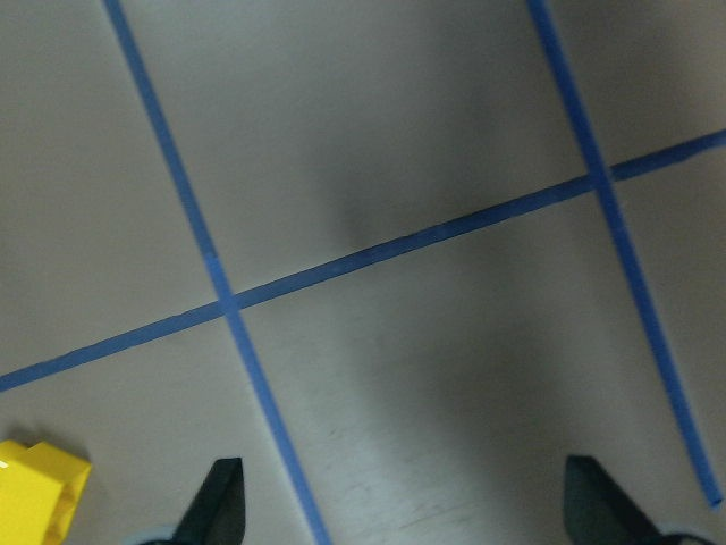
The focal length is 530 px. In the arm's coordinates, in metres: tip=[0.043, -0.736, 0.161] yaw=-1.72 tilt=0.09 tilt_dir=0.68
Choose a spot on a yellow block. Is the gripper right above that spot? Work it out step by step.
Yellow block: pixel (43, 479)
Where the gripper would land: (407, 354)
Offset right in the picture ≈ -0.219 m
Offset up in the picture ≈ -0.068 m
Picture right, in the arm's axes = (cos(yaw), sin(yaw)) = (cos(-1.72), sin(-1.72)) = (-0.149, -0.989)
Picture up, in the arm's axes = (-sin(yaw), cos(yaw)) = (0.989, -0.149)
Move = offset right · picture right + offset up · picture up = -0.219 · (-0.149, -0.989) + (-0.068) · (0.989, -0.149) = (-0.035, 0.227) m
Goal = tip + move = (0.043, -0.736) + (-0.035, 0.227) = (0.008, -0.509) m
Length of the move = √((-0.035)² + 0.227²) = 0.230 m
Lined up (within 0.02 m)? 0.230 ≥ 0.02, so no
